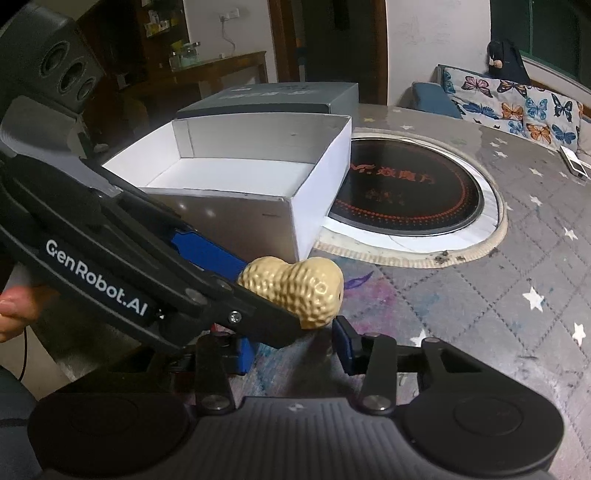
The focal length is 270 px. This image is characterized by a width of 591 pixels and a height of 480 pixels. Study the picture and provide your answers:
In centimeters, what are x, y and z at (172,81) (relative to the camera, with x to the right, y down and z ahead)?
(-78.4, -111.5, 138.1)

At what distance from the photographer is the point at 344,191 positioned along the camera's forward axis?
29.2 centimetres

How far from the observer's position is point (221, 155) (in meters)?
0.367

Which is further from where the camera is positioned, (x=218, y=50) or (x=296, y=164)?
(x=218, y=50)

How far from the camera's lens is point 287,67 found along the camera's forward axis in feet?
6.018

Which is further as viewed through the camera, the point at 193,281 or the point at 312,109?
the point at 312,109

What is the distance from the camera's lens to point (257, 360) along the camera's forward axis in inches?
6.40

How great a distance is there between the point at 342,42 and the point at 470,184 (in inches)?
151.67

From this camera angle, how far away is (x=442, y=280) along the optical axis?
0.191 m

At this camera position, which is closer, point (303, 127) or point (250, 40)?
point (303, 127)

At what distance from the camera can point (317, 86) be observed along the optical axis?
418 mm

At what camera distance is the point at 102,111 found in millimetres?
2728

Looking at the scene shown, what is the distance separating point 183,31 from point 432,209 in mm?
2772

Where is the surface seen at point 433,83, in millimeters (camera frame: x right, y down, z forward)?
(942, -1167, 1425)

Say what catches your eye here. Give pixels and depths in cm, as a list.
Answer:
- tan peanut toy (296, 292): 12.6 cm
- round black hob (406, 192): 28.4 cm
- open white box (236, 214): 17.8 cm
- grey lid (273, 98): 36.7 cm

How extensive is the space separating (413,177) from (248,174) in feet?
0.664

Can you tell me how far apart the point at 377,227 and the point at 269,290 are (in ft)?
0.486

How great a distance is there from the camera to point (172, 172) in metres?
0.363
